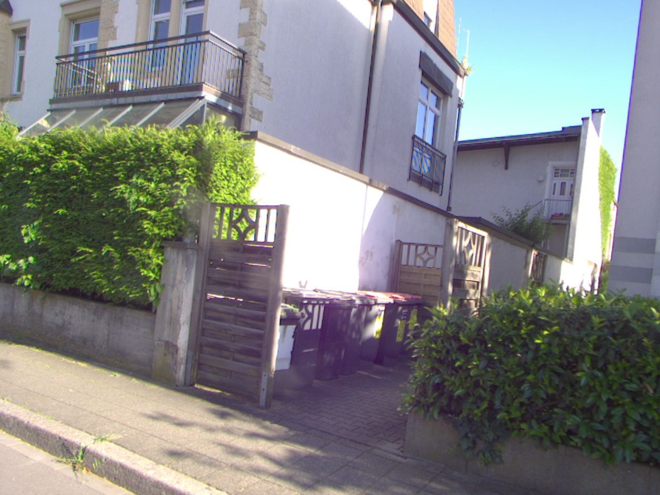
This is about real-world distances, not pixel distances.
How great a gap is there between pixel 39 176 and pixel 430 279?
5883mm

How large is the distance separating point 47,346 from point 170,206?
2635 millimetres

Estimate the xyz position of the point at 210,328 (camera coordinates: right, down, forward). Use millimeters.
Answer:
(-1206, 782, 5642)

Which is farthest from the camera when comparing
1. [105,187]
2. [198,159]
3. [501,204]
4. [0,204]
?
[501,204]

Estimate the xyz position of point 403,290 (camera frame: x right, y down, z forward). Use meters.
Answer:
(1.24, 0.71, 9.47)

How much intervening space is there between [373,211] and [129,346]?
4.37 m

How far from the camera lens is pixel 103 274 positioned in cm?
627

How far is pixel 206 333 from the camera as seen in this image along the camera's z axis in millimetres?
5649

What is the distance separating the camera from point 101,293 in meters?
6.28

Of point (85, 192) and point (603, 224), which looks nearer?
point (85, 192)

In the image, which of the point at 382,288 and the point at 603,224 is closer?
the point at 382,288

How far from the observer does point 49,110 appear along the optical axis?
16.1 metres

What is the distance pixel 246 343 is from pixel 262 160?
7.21ft

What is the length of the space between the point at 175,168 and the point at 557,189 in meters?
26.2

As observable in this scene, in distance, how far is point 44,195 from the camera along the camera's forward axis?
6.95 metres

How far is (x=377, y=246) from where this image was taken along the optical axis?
915 centimetres

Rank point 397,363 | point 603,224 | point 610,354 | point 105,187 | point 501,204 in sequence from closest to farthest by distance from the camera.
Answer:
point 610,354 < point 105,187 < point 397,363 < point 501,204 < point 603,224

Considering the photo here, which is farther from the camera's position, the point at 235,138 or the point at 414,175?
the point at 414,175

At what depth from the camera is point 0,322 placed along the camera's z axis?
7498 mm

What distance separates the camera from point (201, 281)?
572cm

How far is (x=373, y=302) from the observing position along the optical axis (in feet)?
25.0

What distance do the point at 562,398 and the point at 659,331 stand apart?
750mm

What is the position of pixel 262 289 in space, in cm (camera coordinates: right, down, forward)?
(-64, 38, 535)
